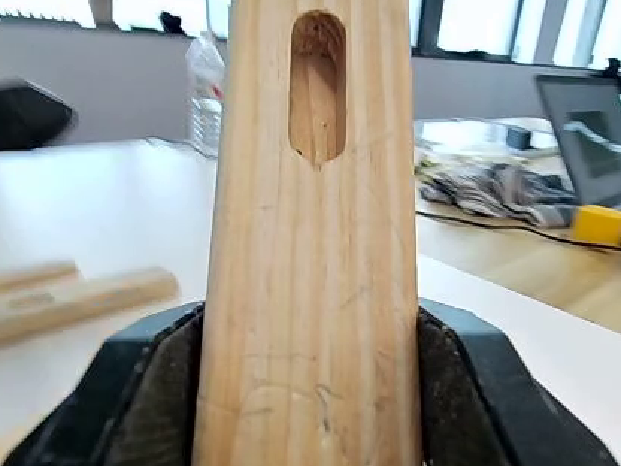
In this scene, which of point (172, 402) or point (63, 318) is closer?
point (172, 402)

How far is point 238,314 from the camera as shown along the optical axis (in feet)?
0.273

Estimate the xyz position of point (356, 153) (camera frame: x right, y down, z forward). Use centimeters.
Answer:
(1.0, -1.7, 9.9)

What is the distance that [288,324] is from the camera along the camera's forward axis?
0.082 metres

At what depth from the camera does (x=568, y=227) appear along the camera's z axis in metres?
0.685

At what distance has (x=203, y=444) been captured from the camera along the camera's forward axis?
74 mm

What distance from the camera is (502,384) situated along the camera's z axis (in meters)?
0.061

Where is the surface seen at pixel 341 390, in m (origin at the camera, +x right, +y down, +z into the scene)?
(0.005, 0.028, 0.077)

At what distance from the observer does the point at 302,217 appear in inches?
3.68

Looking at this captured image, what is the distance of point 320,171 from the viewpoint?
0.323ft

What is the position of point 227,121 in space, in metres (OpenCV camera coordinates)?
(-0.018, -0.024, 0.102)

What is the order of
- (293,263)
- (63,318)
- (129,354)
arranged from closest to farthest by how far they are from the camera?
1. (129,354)
2. (293,263)
3. (63,318)

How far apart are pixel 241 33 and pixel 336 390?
3.20 inches

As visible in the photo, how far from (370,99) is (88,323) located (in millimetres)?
328

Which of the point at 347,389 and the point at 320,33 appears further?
the point at 320,33

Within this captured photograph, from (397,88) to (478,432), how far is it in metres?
0.075

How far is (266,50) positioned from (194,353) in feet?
0.225

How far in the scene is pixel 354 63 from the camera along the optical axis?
10.7cm

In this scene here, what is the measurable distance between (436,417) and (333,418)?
17 millimetres

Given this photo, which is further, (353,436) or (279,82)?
(279,82)

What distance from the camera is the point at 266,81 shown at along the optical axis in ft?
0.345

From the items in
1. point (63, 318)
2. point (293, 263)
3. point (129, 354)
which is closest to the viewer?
point (129, 354)
